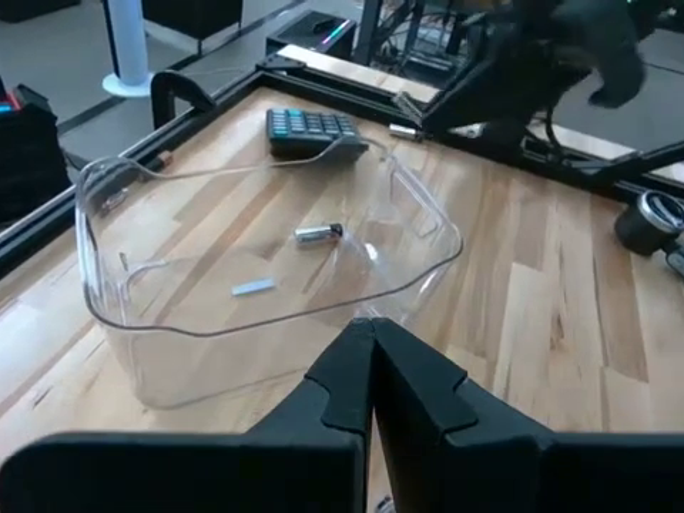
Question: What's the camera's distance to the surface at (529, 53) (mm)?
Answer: 282 mm.

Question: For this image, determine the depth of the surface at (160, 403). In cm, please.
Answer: 32.9 cm.

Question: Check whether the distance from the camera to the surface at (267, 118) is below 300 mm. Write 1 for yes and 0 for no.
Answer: 0

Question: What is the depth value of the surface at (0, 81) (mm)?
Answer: 1432 mm.

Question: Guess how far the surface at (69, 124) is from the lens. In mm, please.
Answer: 2237 mm.

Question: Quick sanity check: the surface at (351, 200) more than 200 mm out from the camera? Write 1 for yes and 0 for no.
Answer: 1

